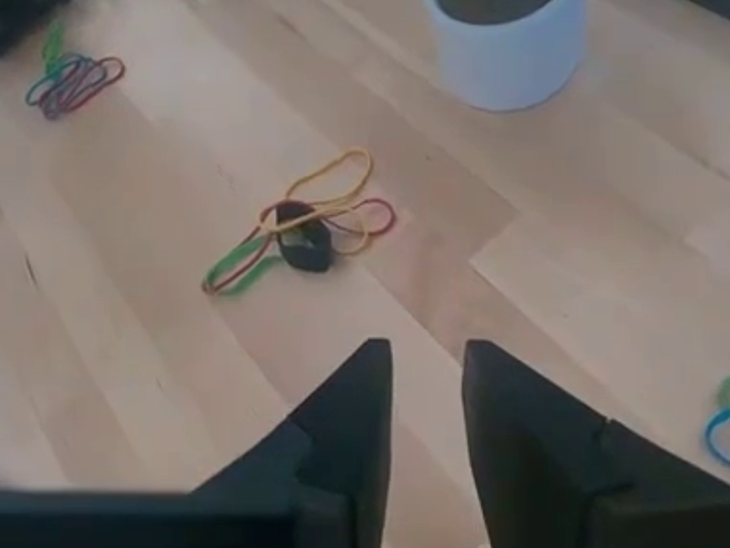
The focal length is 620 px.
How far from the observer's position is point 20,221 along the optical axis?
1.684 feet

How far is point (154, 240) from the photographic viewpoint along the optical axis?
46.3 cm

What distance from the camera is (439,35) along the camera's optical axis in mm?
401

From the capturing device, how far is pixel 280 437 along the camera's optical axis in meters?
0.070

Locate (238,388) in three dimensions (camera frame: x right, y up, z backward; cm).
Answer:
(-8.0, -7.2, -39.2)

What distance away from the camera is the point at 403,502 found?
0.334 m

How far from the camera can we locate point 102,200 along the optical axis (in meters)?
0.497

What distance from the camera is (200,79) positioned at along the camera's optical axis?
1.728ft

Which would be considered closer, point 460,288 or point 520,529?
point 520,529

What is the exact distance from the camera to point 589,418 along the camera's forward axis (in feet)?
0.248

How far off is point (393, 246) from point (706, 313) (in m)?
0.184

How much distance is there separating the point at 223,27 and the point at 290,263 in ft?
0.865

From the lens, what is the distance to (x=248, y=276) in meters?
0.426

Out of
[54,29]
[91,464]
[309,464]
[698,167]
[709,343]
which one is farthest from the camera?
[54,29]

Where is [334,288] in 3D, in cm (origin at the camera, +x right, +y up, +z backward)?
(-2.0, -0.9, -40.4)

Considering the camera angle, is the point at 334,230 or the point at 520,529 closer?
the point at 520,529

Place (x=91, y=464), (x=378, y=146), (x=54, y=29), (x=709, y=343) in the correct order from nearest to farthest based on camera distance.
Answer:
(x=709, y=343) < (x=91, y=464) < (x=378, y=146) < (x=54, y=29)

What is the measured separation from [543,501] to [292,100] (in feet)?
1.482

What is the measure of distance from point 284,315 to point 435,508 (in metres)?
0.153

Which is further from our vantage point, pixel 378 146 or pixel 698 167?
pixel 378 146

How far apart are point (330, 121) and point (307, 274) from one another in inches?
5.01

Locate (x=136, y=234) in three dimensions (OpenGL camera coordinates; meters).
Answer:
(-0.173, 0.030, -0.471)

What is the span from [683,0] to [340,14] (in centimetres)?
25.8
